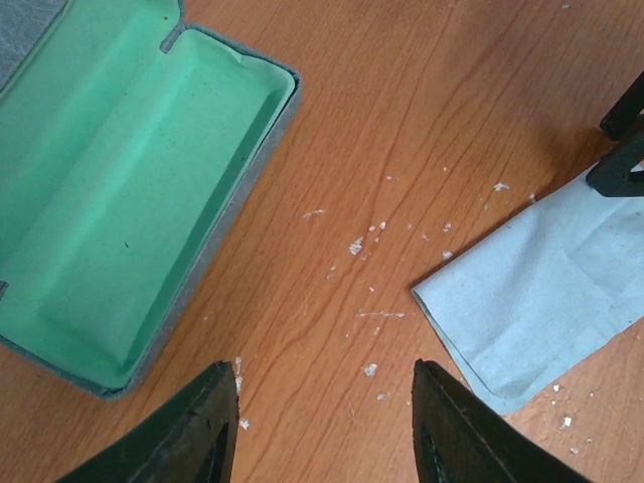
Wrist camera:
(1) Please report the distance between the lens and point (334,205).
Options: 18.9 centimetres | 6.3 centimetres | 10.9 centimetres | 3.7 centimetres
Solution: 18.9 centimetres
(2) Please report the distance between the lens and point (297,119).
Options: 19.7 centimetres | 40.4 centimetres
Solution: 19.7 centimetres
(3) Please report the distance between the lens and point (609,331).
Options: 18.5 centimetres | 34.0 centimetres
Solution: 18.5 centimetres
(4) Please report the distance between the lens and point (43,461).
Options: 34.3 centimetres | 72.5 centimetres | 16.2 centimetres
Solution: 16.2 centimetres
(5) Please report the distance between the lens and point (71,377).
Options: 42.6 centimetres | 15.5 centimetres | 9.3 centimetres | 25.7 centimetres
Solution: 15.5 centimetres
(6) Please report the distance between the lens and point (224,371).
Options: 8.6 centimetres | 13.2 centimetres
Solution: 8.6 centimetres
